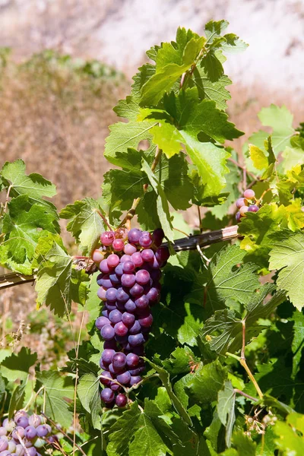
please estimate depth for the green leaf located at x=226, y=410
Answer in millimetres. 687 millimetres
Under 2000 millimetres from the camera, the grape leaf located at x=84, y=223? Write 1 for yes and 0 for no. 1
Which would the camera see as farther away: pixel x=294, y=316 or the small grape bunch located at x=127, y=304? Pixel x=294, y=316
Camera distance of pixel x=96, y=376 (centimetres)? 82.0 centimetres
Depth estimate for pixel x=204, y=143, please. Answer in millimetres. 753 millimetres
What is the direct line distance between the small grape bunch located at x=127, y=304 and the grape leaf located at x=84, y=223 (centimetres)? 9.9 centimetres
